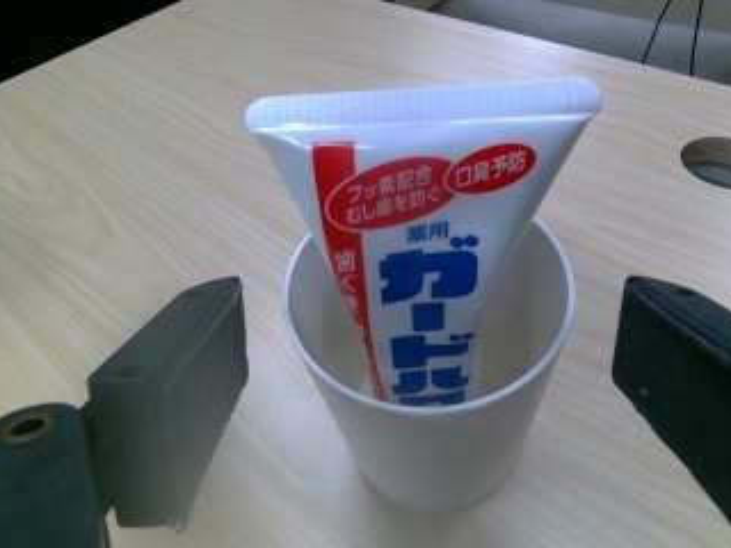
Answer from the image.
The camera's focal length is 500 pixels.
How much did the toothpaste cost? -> I can't tell what it cost, since no price is visible in the photo.
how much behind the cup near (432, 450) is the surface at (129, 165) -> Depth difference is 0.233 meters.
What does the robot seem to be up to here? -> It seems to be positioning its open gripper around the items on the table, perhaps to pick something up or after letting it go.
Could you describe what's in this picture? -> A white cup stands on a pale wood-grain table, holding a white toothpaste tube with red and blue Japanese lettering. Dark gripper fingers come in from the left and right edges. Behind the table there is a grey area with a couple of thin dark cables, and a round hole is visible in the tabletop on the right.
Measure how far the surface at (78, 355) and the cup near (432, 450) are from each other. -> Straight line: 0.206 meters.
